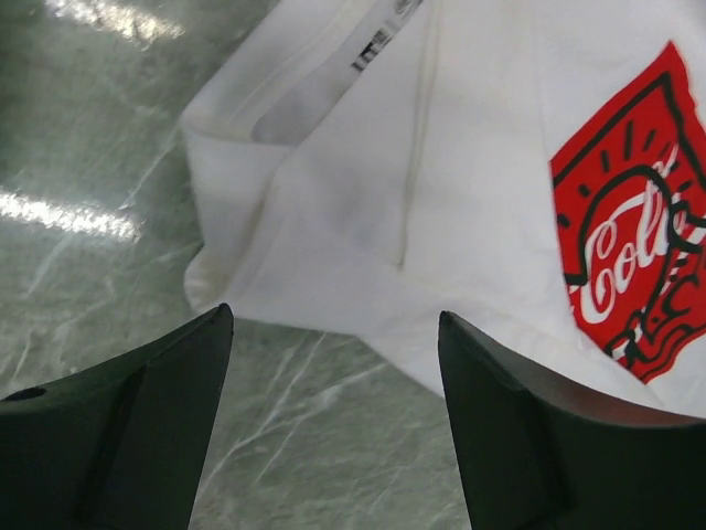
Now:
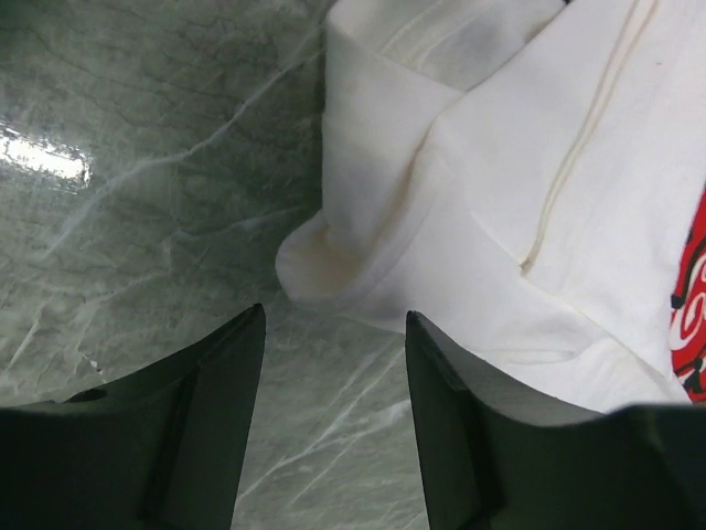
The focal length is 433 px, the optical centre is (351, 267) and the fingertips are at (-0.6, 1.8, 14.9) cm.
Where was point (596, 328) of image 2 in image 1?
[487, 310]
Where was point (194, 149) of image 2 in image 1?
[114, 213]
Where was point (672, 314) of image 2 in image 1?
[574, 290]
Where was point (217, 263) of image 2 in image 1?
[147, 289]
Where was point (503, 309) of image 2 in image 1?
[386, 302]
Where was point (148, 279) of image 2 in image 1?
[100, 305]
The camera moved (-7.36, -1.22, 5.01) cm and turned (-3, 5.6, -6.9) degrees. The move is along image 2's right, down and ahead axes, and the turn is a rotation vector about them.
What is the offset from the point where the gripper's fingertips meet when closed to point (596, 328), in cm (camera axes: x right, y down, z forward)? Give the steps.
In image 1: (487, 310)
Lens distortion: small
With the camera's turn undone = (487, 310) rotated by (3, -5.6, 6.9) degrees = (437, 299)
Parallax in x = 437 - 596 = -159 px
Pixels from centre = 437 - 351 = 86 px
Depth = (focal length * move right - pixels from centre * move ahead) / parallax = (433 * (-7.36) - 86 * 5.01) / (-159) = (-3186.88 - 430.86) / (-159) = -3617.74 / (-159) = 22.8 cm
Right of the camera = (x - centre x) * depth / focal length = (596 - 351) * 22.8 / 433 = 12.9 cm
Down from the camera = (y - centre y) * depth / focal length = (328 - 267) * 22.8 / 433 = 3.2 cm
Offset = (right, down, depth) - fingertips = (12.9, 3.2, 22.8) - (-0.6, 1.8, 14.9) = (13.5, 1.4, 7.9) cm
If I closed now, would that point be between the fingertips? no
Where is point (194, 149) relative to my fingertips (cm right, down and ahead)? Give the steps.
In image 1: (114, 213)
Lens distortion: small
With the camera's turn undone = (114, 213) rotated by (3, -5.6, 6.9) degrees = (63, 153)
Parallax in x = 63 - 194 = -131 px
Pixels from centre = 63 - 351 = -288 px
Depth = (focal length * move right - pixels from centre * move ahead) / parallax = (433 * (-7.36) - (-288) * 5.01) / (-131) = (-3186.88 - (-1442.88)) / (-131) = -1744 / (-131) = 13.3 cm
Right of the camera = (x - centre x) * depth / focal length = (194 - 351) * 13.3 / 433 = -4.8 cm
Down from the camera = (y - centre y) * depth / focal length = (149 - 267) * 13.3 / 433 = -3.6 cm
Offset = (right, down, depth) - fingertips = (-4.8, -3.6, 13.3) - (-0.6, 1.8, 14.9) = (-4.2, -5.4, -1.6) cm
If I closed now, would that point be between the fingertips? no
